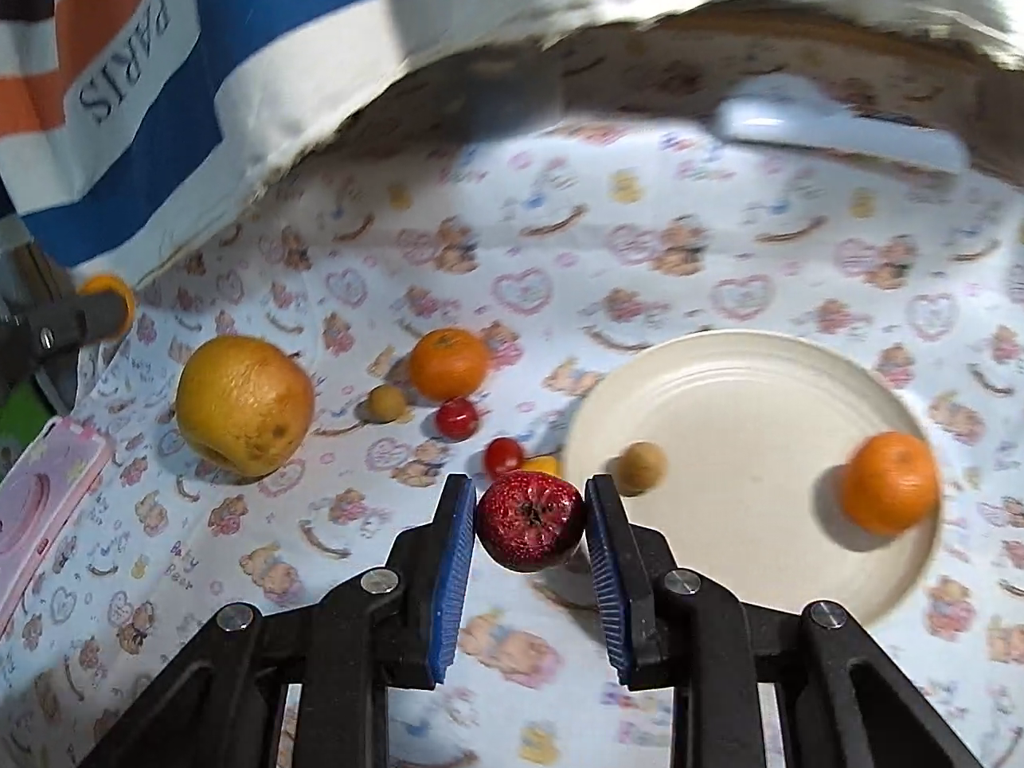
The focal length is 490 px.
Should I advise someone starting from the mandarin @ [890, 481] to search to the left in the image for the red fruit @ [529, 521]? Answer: Yes
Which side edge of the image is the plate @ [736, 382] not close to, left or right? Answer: Left
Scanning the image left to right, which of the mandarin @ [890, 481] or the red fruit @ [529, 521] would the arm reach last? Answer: The mandarin
